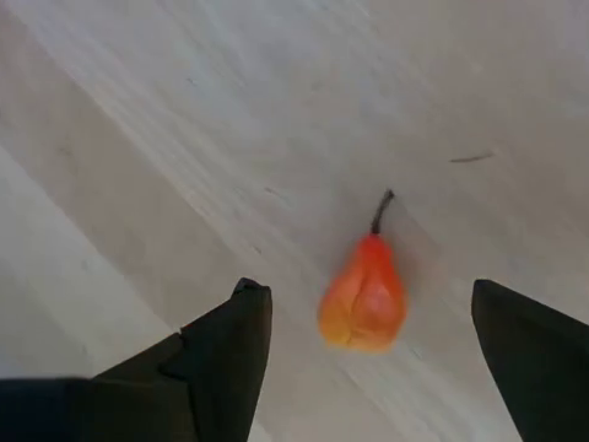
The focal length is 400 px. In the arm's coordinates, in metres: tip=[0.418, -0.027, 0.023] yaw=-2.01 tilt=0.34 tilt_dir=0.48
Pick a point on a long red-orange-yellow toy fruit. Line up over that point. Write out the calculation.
Long red-orange-yellow toy fruit: pixel (363, 301)
Where the gripper would land: (373, 288)
Gap right in the picture ≈ -0.002 m
Gap up in the picture ≈ -0.004 m
Picture right, in the arm's axes = (cos(yaw), sin(yaw)) = (cos(-2.01), sin(-2.01)) = (-0.425, -0.905)
Picture up, in the arm's axes = (-sin(yaw), cos(yaw)) = (0.905, -0.425)
Move = gap right × picture right + gap up × picture up = -0.002 × (-0.425, -0.905) + (-0.004) × (0.905, -0.425) = (-0.003, 0.004) m
New position = tip + move = (0.418, -0.027) + (-0.003, 0.004) = (0.415, -0.023) m
Distance to move = √((-0.003)² + 0.004²) = 0.005 m
Lined up already (within 0.02 m)? 0.005 < 0.02, so yes
